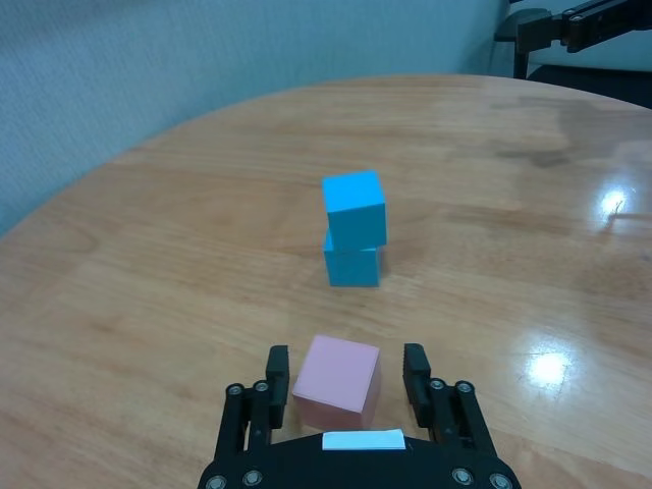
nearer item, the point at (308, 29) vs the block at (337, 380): the block at (337, 380)
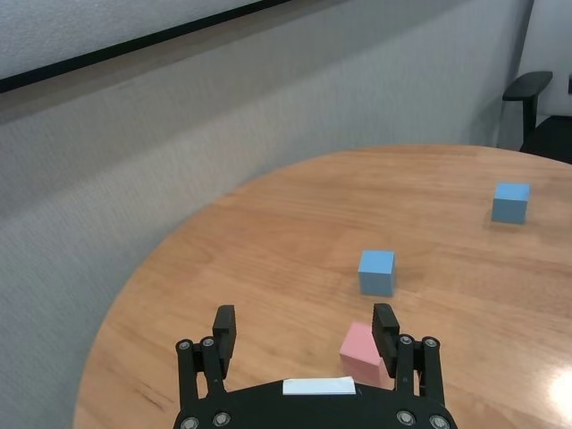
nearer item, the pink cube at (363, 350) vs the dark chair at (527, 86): the pink cube
